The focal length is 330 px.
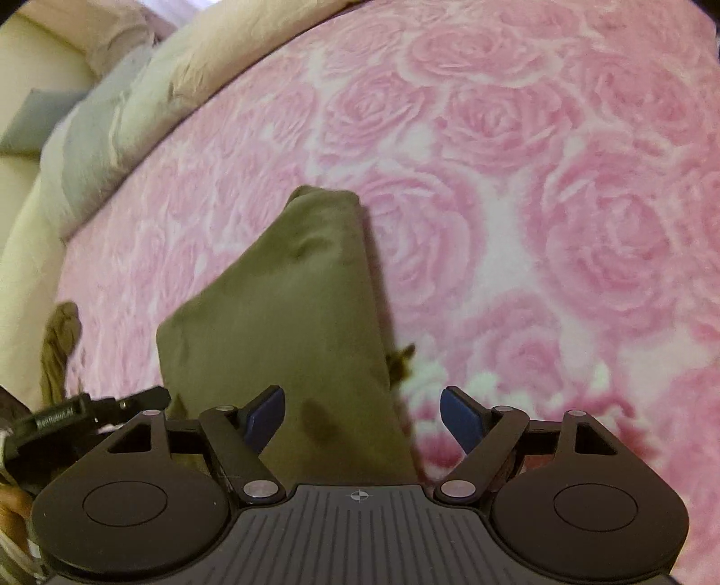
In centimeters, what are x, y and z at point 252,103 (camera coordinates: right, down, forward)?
(-16.4, -30.4, 40.0)

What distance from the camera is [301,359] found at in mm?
181

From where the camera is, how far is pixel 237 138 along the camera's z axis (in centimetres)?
38.5

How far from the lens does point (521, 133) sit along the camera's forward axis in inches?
7.62

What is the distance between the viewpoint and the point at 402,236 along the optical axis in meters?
0.220

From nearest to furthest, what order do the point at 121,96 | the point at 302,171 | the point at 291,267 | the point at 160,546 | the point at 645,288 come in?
the point at 160,546
the point at 645,288
the point at 291,267
the point at 302,171
the point at 121,96

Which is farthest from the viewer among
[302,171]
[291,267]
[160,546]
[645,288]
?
[302,171]

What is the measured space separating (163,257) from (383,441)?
1.313 ft

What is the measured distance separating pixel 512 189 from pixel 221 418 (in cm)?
20.2

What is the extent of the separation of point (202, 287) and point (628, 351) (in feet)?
1.195

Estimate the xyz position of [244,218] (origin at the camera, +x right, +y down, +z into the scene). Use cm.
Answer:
(-12.2, -9.5, 31.6)

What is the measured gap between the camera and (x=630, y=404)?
126 millimetres

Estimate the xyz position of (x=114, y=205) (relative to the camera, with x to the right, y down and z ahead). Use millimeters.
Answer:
(-666, -281, 674)

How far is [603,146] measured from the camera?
161 millimetres

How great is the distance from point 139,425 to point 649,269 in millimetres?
237

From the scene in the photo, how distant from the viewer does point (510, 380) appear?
0.163 m

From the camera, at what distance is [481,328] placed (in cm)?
17.9

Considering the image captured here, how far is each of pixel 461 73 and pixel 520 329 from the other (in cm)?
23.0

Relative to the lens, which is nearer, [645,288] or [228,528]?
[228,528]

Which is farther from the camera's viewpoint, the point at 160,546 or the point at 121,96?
the point at 121,96

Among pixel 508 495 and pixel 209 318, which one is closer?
pixel 508 495

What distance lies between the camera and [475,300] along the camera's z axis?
18.5 centimetres

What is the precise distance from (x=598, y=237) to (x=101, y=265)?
2.861 ft
